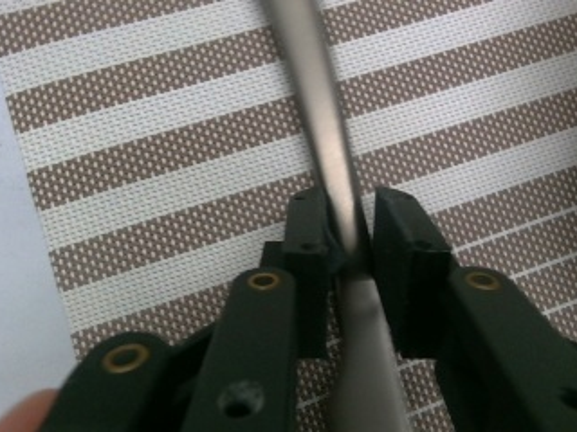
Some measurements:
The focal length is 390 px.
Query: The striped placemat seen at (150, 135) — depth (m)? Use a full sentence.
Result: The striped placemat seen at (150, 135) sits 0.113 m from the camera.
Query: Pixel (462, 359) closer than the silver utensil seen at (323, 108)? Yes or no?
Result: Yes.
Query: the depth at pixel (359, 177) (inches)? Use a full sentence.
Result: From the viewpoint of this photo, pixel (359, 177) is 4.2 in away.
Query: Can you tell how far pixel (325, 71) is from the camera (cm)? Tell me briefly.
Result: The distance from the camera to pixel (325, 71) is 11.1 cm.
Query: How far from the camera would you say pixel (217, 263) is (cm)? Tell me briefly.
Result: Pixel (217, 263) is at a depth of 11.0 cm.
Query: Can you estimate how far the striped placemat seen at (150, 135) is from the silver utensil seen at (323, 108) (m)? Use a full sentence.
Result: The distance from the silver utensil seen at (323, 108) to the striped placemat seen at (150, 135) is 0.050 m.
